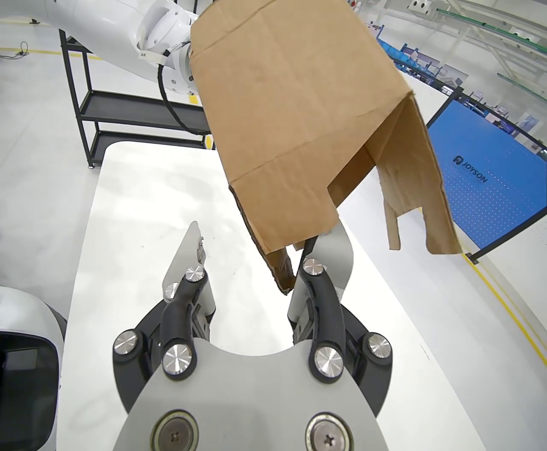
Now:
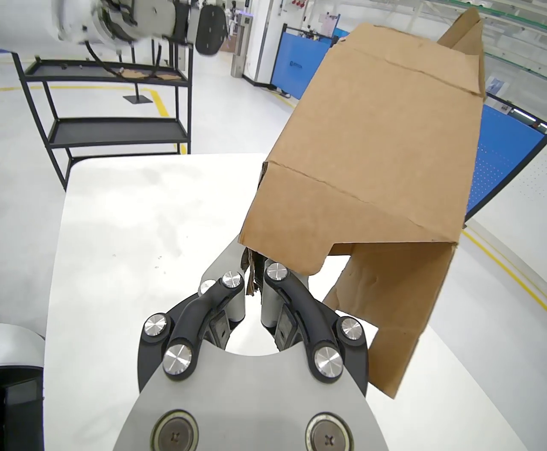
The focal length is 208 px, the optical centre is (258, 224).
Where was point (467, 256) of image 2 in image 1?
[474, 294]
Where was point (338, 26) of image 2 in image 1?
[380, 36]
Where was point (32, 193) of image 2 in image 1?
[56, 160]
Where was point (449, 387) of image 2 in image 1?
[451, 430]
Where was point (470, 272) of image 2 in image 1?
[476, 309]
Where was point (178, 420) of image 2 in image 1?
on the gripper
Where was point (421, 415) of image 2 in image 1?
out of view
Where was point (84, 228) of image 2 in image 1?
[113, 210]
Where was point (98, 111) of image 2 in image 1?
[130, 89]
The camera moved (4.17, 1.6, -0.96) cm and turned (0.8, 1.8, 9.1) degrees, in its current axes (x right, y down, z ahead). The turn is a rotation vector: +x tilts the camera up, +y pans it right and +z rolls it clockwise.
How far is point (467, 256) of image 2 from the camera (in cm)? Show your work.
Same point in image 1: (474, 294)
Lens distortion: too large to triangulate
Depth by eye ≈ 174.4 cm
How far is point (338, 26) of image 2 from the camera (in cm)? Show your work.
Same point in image 1: (380, 36)
Lens distortion: too large to triangulate
Depth by eye ≈ 396.3 cm
